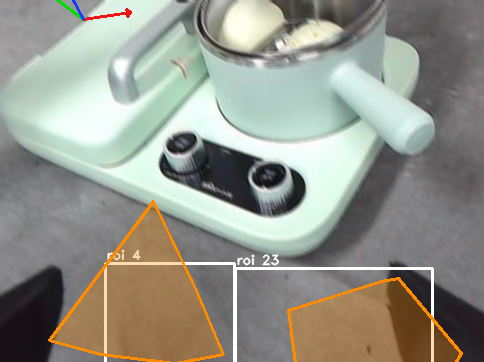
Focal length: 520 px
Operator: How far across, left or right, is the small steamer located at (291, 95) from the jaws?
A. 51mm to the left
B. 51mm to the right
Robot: B. 51mm to the right
